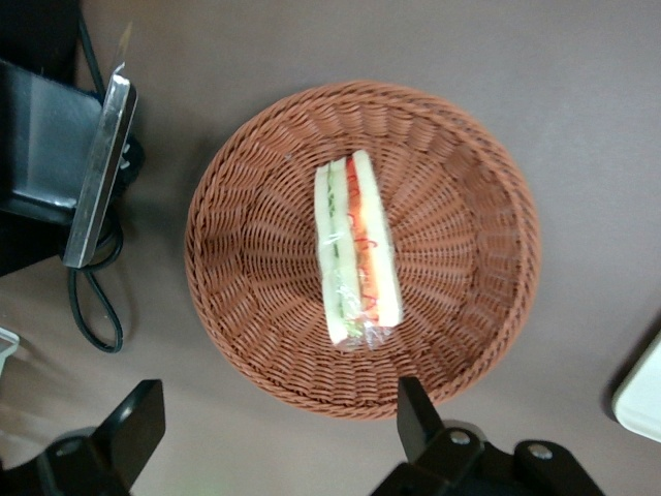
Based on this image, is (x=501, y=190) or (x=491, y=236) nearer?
(x=501, y=190)

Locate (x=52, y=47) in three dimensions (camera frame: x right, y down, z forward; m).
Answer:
(-0.227, -0.166, 0.322)

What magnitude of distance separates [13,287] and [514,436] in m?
0.561

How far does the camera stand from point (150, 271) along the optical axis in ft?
1.337

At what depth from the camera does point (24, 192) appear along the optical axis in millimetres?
323

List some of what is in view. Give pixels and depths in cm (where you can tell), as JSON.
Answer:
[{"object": "basket", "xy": [247, 309], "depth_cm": 38.6}, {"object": "cable", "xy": [75, 301]}, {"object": "sandwich", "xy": [353, 248], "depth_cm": 28.5}]

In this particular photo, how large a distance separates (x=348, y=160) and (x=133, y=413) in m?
0.250

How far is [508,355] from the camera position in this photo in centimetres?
40.5

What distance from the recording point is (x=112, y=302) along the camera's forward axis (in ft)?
1.382

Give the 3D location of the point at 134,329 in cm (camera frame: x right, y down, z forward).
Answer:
(-21.4, 8.1, 42.9)

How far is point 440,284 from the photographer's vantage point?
0.371 m

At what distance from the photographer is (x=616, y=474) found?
0.434 metres

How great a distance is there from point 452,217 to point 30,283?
437 mm

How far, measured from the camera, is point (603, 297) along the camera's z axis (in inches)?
14.96

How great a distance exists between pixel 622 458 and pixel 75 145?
0.605 meters

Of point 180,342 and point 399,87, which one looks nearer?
point 399,87

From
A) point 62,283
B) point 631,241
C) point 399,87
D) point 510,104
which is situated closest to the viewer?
point 399,87

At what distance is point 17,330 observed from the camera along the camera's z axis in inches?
17.32
